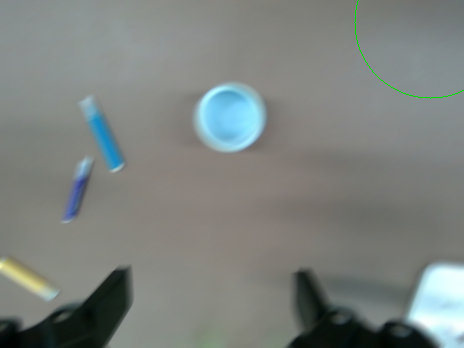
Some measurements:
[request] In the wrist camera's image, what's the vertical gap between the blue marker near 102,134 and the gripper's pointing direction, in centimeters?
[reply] up: 9.3cm
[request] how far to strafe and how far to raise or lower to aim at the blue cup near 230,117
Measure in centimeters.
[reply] right: 0.8cm, then up: 12.0cm
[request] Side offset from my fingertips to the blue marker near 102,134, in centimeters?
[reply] left: 21.7cm
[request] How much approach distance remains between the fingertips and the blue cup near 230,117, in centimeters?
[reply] ~33.5cm
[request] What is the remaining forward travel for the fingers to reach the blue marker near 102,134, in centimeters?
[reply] ~34.3cm
